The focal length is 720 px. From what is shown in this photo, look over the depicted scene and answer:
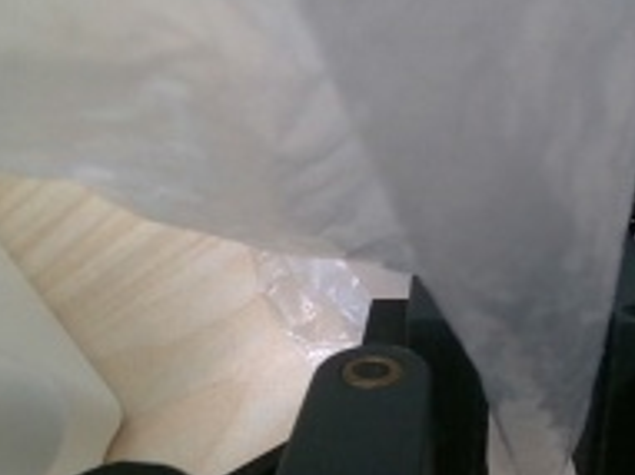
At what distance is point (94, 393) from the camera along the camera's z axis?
0.493 feet

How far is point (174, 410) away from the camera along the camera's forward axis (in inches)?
6.24

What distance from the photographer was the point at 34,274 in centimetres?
18.1

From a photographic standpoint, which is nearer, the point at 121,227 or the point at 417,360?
the point at 417,360

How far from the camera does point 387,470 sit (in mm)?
60

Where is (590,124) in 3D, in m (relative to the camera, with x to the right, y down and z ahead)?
(0.039, -0.016, 0.099)

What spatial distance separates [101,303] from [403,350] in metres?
0.110

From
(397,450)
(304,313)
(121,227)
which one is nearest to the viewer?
(397,450)

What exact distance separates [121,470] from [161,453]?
93 millimetres

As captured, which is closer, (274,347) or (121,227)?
(274,347)

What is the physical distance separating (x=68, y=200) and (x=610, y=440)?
0.476 feet

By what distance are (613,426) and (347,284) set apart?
0.279 feet

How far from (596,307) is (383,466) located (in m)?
0.041

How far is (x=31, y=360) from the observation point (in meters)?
0.132

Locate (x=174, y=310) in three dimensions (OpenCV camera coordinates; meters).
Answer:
(-0.030, 0.016, 0.168)

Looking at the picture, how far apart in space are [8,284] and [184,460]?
0.050 m

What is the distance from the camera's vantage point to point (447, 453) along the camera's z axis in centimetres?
8.3

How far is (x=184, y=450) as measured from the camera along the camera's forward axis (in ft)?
0.507

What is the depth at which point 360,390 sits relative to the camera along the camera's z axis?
0.072 meters

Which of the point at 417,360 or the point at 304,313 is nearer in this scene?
the point at 417,360

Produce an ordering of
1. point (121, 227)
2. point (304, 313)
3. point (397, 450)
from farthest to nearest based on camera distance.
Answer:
point (121, 227), point (304, 313), point (397, 450)

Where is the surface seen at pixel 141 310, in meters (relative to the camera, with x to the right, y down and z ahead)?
(-0.038, 0.016, 0.170)

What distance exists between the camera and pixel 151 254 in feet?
0.574
